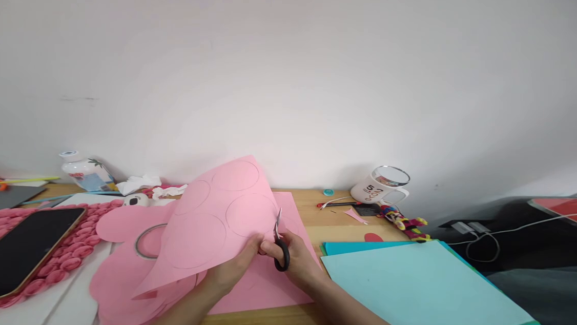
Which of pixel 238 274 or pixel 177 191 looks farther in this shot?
pixel 177 191

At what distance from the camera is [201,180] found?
0.283m

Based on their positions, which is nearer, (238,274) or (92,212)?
(238,274)

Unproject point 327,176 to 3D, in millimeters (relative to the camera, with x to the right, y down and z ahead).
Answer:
(130, 70, 598)

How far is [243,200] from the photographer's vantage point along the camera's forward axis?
0.245 m

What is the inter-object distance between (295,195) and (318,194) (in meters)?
0.070

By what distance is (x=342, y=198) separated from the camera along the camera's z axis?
50.3 centimetres

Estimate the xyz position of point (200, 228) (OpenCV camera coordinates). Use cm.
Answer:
(-12.0, 12.1, 19.6)

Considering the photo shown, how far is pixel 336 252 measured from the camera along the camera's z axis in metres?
0.330

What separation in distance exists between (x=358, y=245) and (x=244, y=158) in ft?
1.131

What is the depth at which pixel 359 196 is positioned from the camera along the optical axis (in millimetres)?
499

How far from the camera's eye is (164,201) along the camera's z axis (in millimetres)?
329

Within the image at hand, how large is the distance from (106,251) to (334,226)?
1.469 feet

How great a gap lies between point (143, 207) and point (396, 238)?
1.893 ft

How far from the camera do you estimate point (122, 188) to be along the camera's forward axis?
32.4 cm

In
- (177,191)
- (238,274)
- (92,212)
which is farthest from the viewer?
(177,191)

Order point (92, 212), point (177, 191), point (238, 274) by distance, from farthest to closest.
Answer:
point (177, 191)
point (92, 212)
point (238, 274)

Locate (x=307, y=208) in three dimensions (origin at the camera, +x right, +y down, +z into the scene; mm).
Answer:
(47, 165, 435)

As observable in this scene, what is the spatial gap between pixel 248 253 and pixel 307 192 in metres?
0.318

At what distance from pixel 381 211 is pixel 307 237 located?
24.3cm

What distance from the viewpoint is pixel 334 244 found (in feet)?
1.138

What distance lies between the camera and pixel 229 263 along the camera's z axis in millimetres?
186
